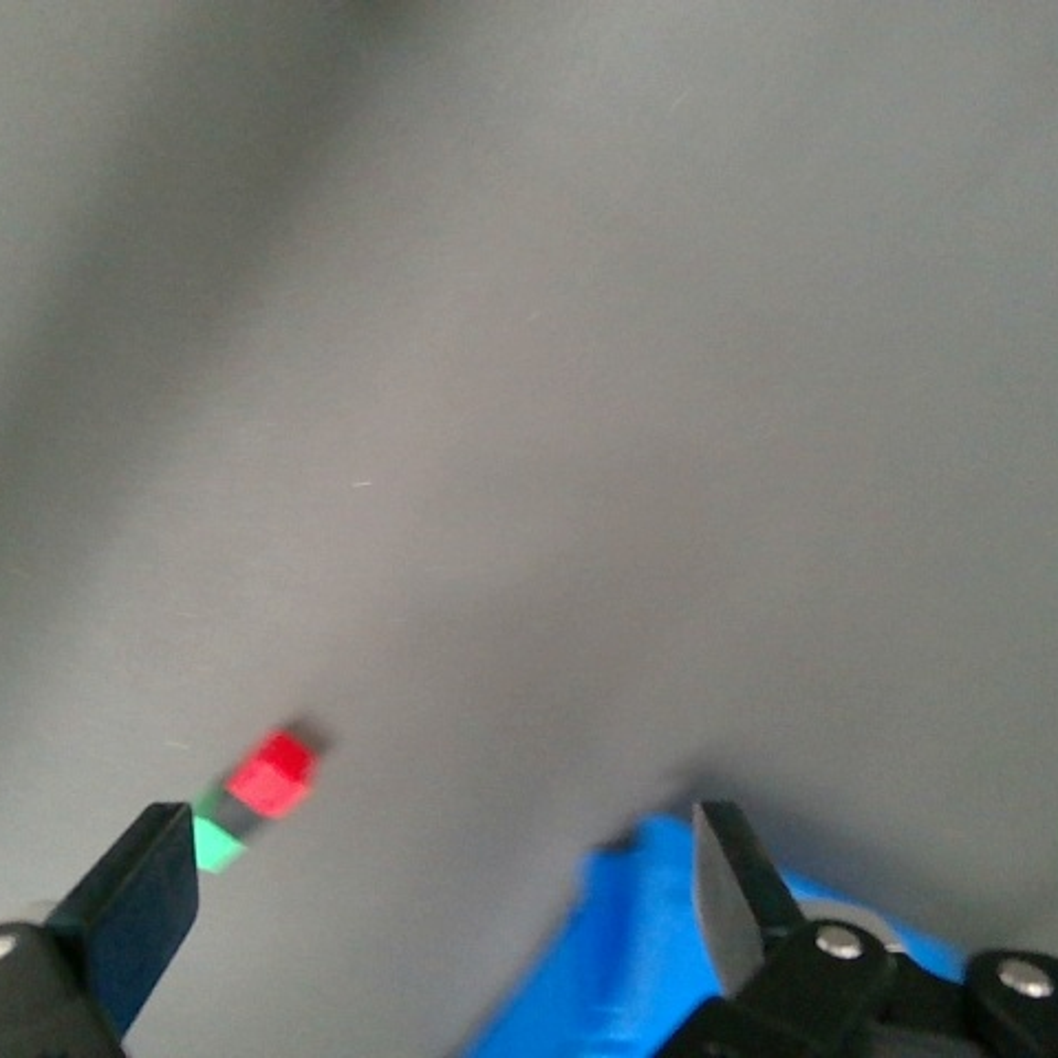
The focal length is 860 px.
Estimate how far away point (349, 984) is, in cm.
65.1
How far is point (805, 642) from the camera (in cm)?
54.5
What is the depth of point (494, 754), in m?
0.576
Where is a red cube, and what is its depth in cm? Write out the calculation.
Pixel: (278, 768)
Opposite edges: (248, 807), (304, 746)
Size in pixels = sqrt((304 - 248)^2 + (807 - 746)^2) = 83 px
Actual size ≈ 5.4 cm
Depth = focal length * actual size / size in pixels = 860 * 5.4 / 83 = 56.0 cm
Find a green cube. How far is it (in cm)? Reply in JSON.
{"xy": [217, 849], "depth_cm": 59.5}
